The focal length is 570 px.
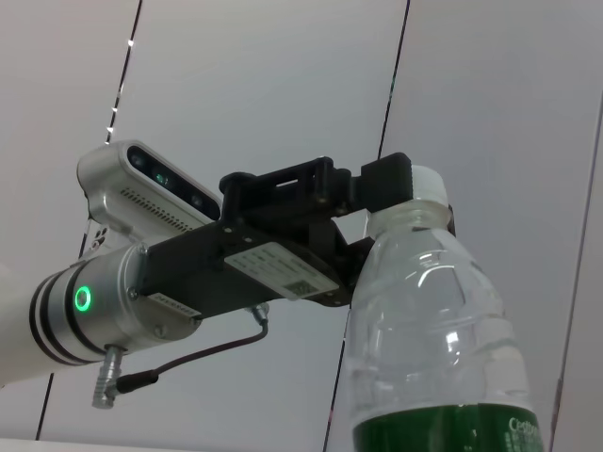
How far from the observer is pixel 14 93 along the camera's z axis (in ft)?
2.362

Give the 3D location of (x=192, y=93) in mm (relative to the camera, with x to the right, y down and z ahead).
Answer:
(-163, -189, 809)

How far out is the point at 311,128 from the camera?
88.1cm

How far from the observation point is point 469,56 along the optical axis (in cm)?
77.7

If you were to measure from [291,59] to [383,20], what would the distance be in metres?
0.183

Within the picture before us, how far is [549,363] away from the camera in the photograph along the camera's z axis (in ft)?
1.796

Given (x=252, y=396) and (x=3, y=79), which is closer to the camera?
(x=3, y=79)

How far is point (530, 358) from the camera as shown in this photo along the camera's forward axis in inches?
22.36

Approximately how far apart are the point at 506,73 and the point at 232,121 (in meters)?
0.377

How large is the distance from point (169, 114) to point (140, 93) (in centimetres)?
4.5

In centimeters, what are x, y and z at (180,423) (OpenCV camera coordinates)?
(-17.7, 27.2, 79.7)

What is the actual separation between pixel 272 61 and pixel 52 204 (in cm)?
37.2

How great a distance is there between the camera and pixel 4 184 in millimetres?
712

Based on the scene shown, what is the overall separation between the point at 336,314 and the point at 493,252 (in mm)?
313

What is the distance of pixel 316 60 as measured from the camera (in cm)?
88.8

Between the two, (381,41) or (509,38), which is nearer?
(509,38)

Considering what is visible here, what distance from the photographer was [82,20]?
755 millimetres

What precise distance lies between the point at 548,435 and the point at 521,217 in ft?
0.730

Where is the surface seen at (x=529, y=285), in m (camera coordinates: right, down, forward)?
(0.228, 0.060, 0.590)

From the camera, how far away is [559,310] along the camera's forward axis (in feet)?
1.811

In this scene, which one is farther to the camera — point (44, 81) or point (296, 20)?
point (296, 20)
